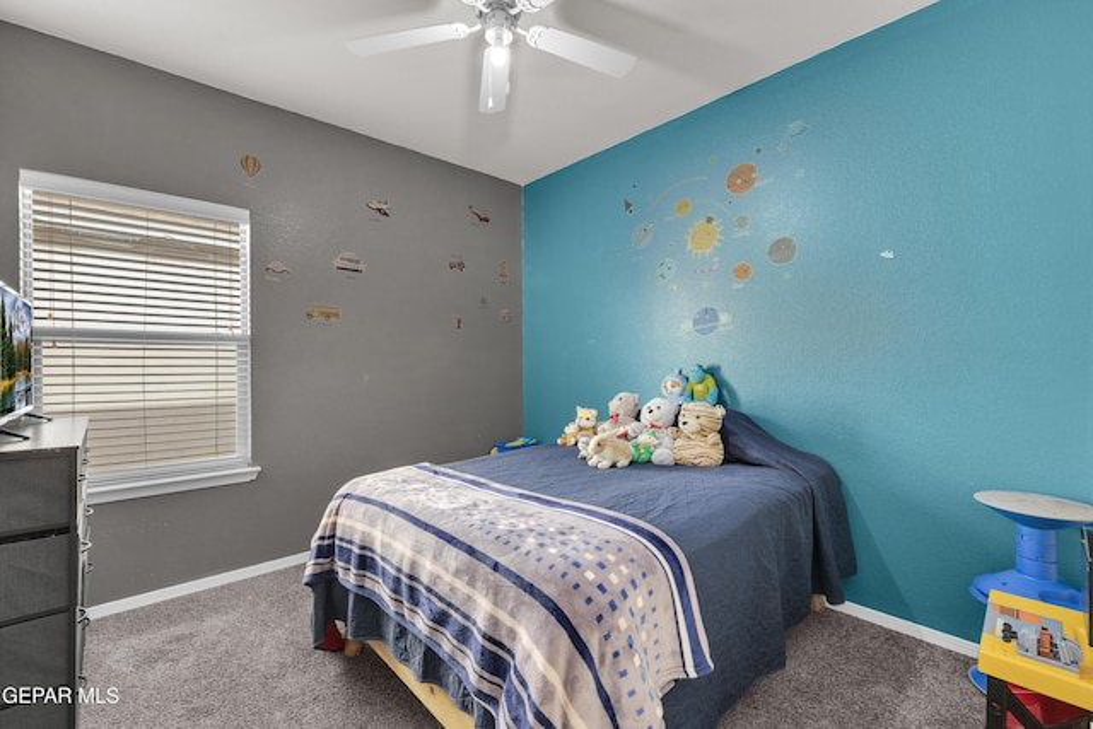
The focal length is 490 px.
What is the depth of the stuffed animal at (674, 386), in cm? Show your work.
Opposite edges: (676, 369), (676, 403)
Physical size ≈ 19.6 cm
Size in pixels = 403 - 369 = 34 px
Distance from the camera = focal length · physical size / size in pixels = 490 · 19.6 / 34 = 282.5 cm
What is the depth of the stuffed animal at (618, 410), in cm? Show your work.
Opposite edges: (597, 431), (638, 394)
Physical size ≈ 33.0 cm
Size in pixels = √((638 - 597)² + (431 - 394)²) = 55 px
Distance from the camera = focal length · physical size / size in pixels = 490 · 33.0 / 55 = 294.0 cm
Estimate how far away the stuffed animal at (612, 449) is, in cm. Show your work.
Opposite edges: (587, 451), (632, 451)
Physical size ≈ 22.4 cm
Size in pixels = 632 - 587 = 45 px
Distance from the camera = focal length · physical size / size in pixels = 490 · 22.4 / 45 = 243.9 cm
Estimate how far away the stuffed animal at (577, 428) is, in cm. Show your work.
Opposite edges: (592, 408), (570, 446)
Physical size ≈ 26.8 cm
Size in pixels = √((592 - 570)² + (446 - 408)²) = 44 px
Distance from the camera = focal length · physical size / size in pixels = 490 · 26.8 / 44 = 298.5 cm
